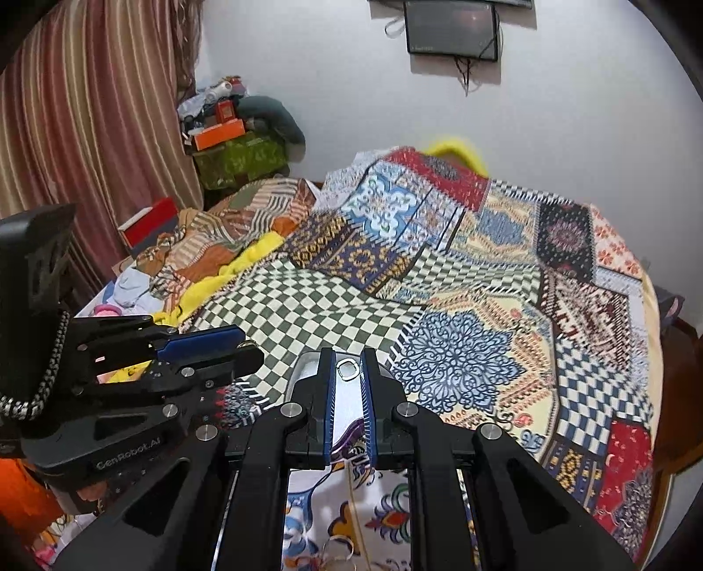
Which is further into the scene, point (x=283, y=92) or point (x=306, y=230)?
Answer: point (x=283, y=92)
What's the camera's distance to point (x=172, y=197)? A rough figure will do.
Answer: 144 centimetres
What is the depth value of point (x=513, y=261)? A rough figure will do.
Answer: 39 centimetres
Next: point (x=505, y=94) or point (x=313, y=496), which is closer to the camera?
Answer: point (x=313, y=496)
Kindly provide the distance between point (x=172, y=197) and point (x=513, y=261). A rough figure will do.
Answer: 183 centimetres
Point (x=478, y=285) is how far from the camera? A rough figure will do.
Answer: 32 centimetres
